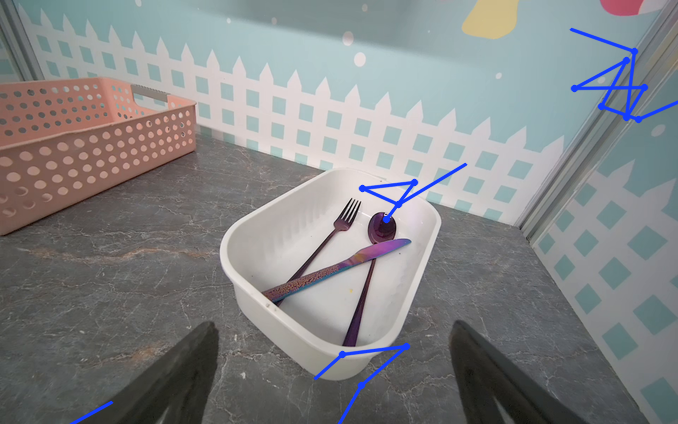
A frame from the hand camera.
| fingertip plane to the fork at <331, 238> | 20.8 cm. |
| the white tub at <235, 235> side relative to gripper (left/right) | Left. |
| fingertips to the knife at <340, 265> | 18.5 cm. |
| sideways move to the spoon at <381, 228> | 7.1 cm right. |
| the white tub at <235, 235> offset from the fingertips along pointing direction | 11.9 cm. |
